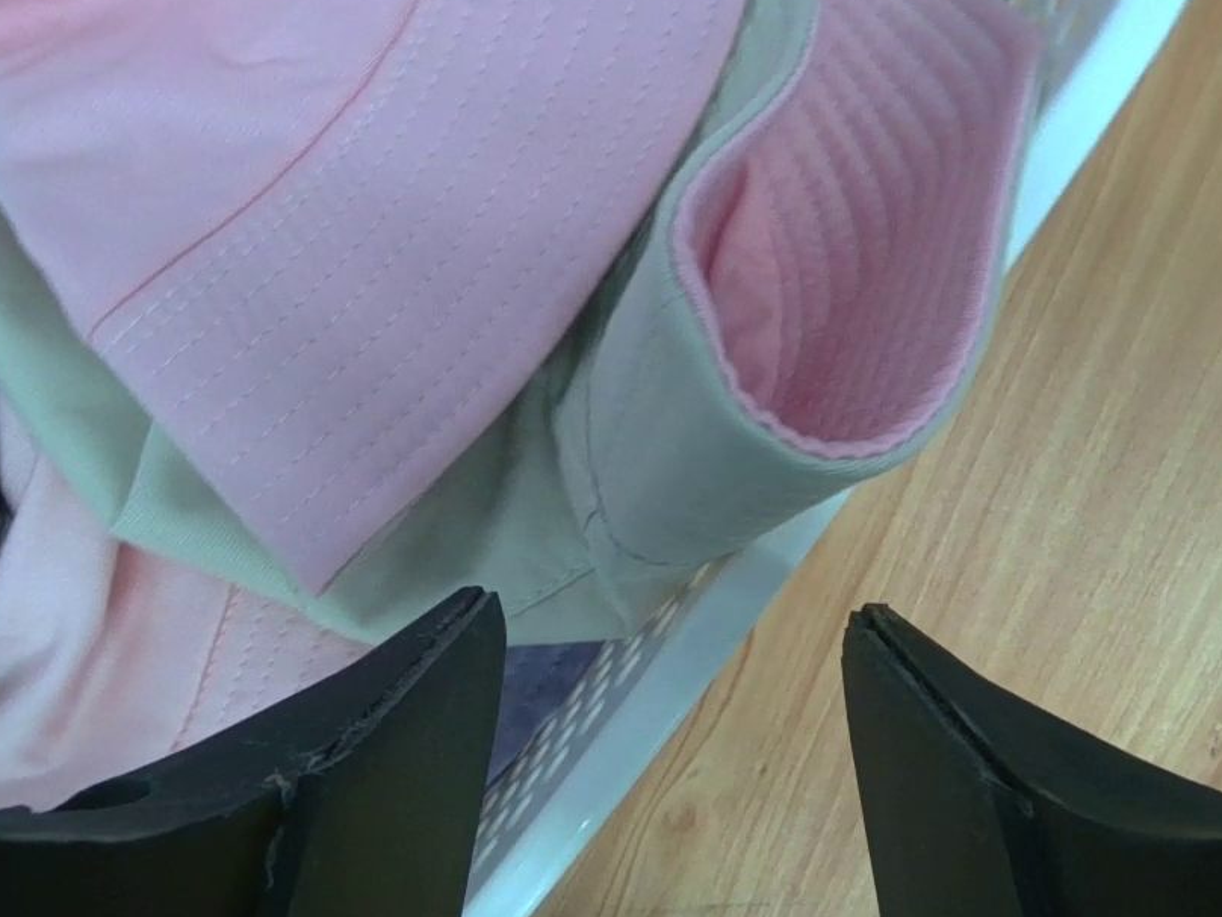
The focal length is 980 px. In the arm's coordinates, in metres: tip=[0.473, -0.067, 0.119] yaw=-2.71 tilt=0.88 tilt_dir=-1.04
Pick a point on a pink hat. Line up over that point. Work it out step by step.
Pink hat: pixel (325, 171)
Where the gripper would land: (679, 622)
Offset right in the picture ≈ -0.065 m
Offset up in the picture ≈ 0.081 m
Picture right, in the arm's axes = (cos(yaw), sin(yaw)) = (cos(-2.71), sin(-2.71)) = (-0.908, -0.418)
Picture up, in the arm's axes = (-sin(yaw), cos(yaw)) = (0.418, -0.908)
Move = offset right × picture right + offset up × picture up = -0.065 × (-0.908, -0.418) + 0.081 × (0.418, -0.908) = (0.093, -0.046) m
Target = tip + move = (0.473, -0.067) + (0.093, -0.046) = (0.566, -0.113) m
Distance to move = √(0.093² + (-0.046)²) = 0.104 m
Lined up before the move (within 0.02 m)? 0.104 ≥ 0.02, so no
